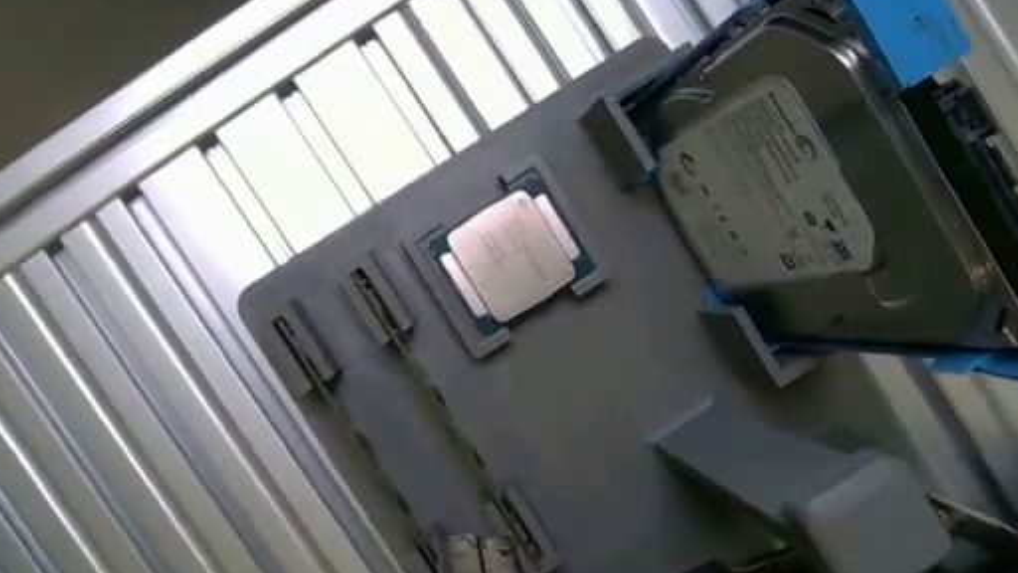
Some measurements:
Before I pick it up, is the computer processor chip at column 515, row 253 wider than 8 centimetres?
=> no
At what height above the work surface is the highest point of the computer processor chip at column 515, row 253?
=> 2.4 centimetres
